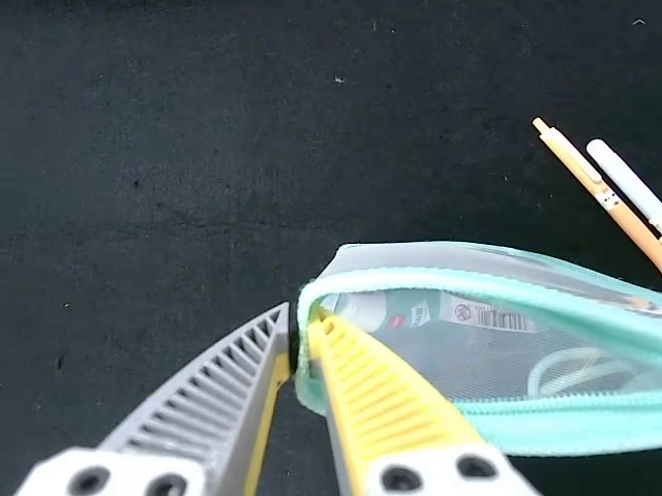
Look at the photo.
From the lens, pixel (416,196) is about 10.9 inches away.
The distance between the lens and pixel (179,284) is 11.3 inches.
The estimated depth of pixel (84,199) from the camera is 12.0 inches.
